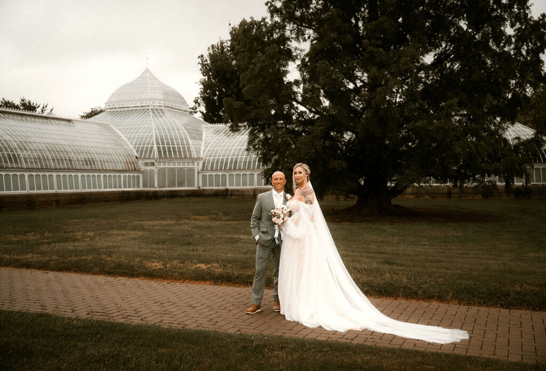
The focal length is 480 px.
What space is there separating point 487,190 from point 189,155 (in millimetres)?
26323

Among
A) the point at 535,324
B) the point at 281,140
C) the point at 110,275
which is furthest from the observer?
the point at 281,140

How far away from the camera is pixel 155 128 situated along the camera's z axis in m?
42.7

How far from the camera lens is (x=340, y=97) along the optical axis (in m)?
19.9

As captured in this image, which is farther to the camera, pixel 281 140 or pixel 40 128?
pixel 40 128

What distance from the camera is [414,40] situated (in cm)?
1938

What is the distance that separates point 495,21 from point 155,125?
30.6m

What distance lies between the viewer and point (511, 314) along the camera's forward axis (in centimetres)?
673

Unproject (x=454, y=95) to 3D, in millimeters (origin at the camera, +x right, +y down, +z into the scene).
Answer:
(7411, -3657, 19641)

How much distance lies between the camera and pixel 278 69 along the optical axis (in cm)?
2095

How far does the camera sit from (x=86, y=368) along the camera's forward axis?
4.68 meters

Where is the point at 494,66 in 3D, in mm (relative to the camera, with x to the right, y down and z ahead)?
(9137, -4893, 19891)

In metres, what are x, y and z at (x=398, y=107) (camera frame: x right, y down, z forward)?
(5.09, -3.18, 19.50)

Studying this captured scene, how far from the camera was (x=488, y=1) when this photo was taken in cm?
1975

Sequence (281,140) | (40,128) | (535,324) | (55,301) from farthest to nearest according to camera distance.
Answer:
1. (40,128)
2. (281,140)
3. (55,301)
4. (535,324)

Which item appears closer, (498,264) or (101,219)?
(498,264)

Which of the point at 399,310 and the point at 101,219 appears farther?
the point at 101,219

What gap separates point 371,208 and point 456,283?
14.4m

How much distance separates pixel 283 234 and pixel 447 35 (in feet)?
55.7

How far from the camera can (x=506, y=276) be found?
28.2 feet

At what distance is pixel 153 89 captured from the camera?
153 feet

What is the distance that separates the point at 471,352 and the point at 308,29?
63.2 feet

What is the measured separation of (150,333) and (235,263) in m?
4.56
